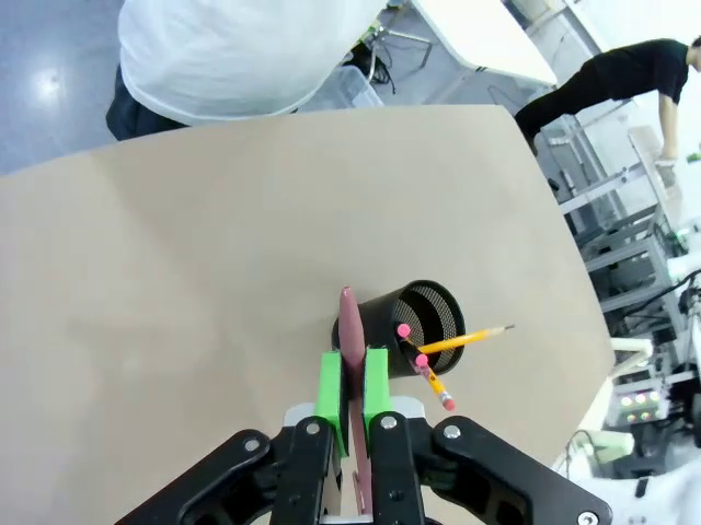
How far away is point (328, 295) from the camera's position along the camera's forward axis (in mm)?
399

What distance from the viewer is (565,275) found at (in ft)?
2.207

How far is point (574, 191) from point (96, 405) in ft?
11.297

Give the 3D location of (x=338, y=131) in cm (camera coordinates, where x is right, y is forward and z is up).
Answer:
(-1.7, 47.1, 17.0)

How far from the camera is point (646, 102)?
8.796 feet

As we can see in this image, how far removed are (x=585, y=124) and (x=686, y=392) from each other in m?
2.619

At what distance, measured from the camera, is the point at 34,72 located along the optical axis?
1080 millimetres

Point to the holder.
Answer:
(416, 329)

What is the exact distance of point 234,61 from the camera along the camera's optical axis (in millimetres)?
411

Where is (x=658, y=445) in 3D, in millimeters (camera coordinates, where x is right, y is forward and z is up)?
(2528, 2341, -1459)

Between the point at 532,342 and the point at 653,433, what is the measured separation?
10.650ft

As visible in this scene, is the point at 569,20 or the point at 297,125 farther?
the point at 569,20

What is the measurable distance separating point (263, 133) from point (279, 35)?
0.389ft

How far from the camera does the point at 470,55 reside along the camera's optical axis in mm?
756

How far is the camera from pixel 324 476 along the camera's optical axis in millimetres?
88

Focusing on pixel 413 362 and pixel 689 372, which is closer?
pixel 413 362

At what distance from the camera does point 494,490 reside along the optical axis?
0.081 meters

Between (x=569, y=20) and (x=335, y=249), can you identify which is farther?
(x=569, y=20)
